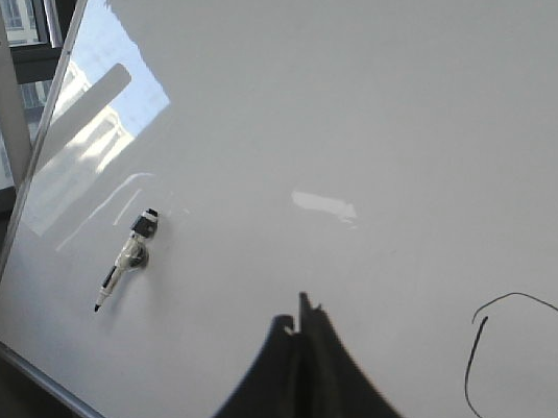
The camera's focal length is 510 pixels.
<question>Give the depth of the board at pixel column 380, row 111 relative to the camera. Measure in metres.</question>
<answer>0.511 m</answer>
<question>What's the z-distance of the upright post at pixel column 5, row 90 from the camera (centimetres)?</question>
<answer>80.4 cm</answer>
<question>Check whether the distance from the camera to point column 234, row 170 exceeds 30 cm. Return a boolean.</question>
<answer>true</answer>
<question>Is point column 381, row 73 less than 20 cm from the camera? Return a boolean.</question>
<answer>false</answer>
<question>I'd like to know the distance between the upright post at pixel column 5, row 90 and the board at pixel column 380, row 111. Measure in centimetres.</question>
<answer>60.0 cm</answer>
